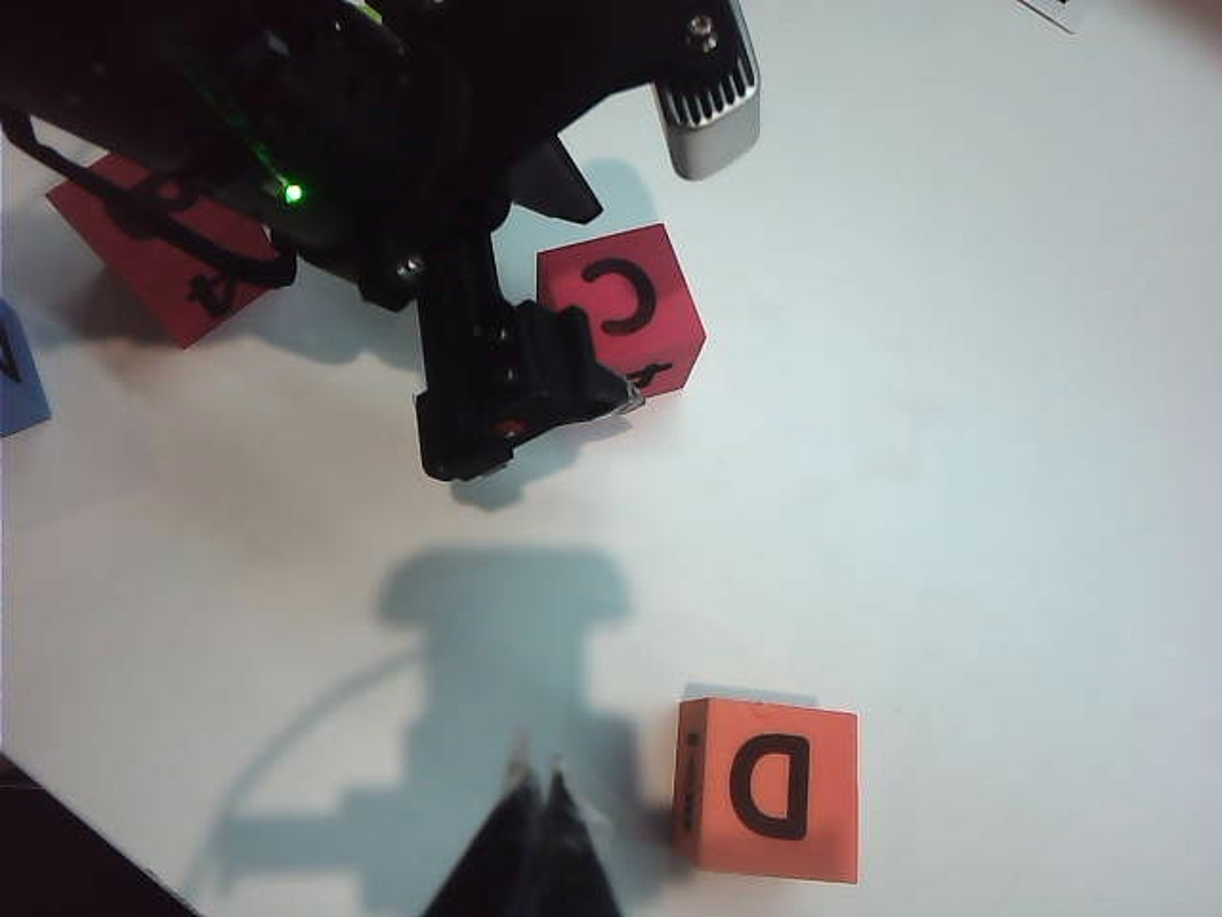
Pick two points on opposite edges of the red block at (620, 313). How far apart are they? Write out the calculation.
Physical size ≈ 6.4 cm
Endpoints: (594, 240), (650, 394)
Size in the image = √((650 - 594)² + (394 - 240)²) = 164 px
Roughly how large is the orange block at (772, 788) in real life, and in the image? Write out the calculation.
Physical size ≈ 6.3 cm
Endpoints: (674, 781), (859, 796)
Size in the image = √((859 - 674)² + (796 - 781)²) = 186 px
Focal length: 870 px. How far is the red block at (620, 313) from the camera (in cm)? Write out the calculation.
Distance from the camera = focal length · physical size / size in the image = 870 · 6.4 / 164 = 34.0 cm
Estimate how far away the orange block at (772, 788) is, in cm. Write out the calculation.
Distance from the camera = focal length · physical size / size in the image = 870 · 6.3 / 186 = 29.5 cm
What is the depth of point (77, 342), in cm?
34.3
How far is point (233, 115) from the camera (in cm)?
17.8
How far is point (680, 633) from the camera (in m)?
0.337
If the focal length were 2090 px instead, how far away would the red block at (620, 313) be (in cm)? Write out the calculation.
Distance from the camera = focal length · physical size / size in the image = 2090 · 6.4 / 164 = 81.6 cm
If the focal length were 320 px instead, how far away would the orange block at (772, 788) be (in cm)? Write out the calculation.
Distance from the camera = focal length · physical size / size in the image = 320 · 6.3 / 186 = 10.8 cm
